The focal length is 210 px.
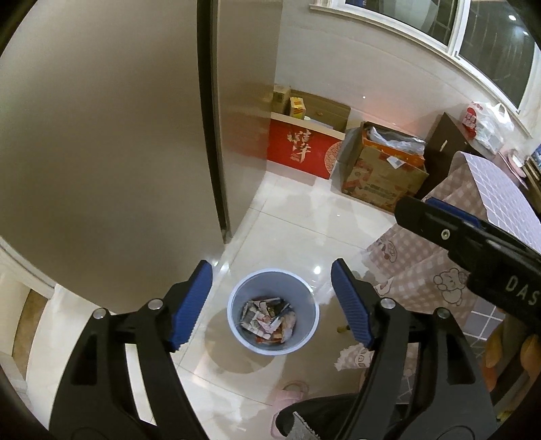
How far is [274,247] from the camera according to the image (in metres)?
0.888

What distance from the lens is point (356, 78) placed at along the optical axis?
2.814 feet

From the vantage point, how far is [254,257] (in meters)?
0.852

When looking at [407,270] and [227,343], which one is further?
[227,343]

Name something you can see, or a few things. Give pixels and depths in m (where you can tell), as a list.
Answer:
- tiled floor [304, 217]: 1.000 m
- pale blue trash bin [237, 325]

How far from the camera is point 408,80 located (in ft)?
2.410

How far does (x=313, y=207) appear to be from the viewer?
1042mm

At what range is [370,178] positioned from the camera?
97.9cm

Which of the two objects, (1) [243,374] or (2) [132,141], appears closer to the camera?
(2) [132,141]

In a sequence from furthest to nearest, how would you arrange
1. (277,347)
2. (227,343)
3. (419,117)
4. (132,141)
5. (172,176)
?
(419,117) → (227,343) → (277,347) → (172,176) → (132,141)

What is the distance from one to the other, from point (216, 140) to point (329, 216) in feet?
2.320

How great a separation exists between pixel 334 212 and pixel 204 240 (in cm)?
68.2

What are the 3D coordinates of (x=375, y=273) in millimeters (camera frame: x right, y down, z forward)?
(270, 168, 479)

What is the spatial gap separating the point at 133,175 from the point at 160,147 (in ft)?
0.214

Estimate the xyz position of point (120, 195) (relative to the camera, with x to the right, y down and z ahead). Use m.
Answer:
(-0.220, -0.021, 0.242)

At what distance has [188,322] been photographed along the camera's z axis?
0.077 m

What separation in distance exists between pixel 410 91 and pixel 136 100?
1.157 meters

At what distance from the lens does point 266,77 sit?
24.11 inches
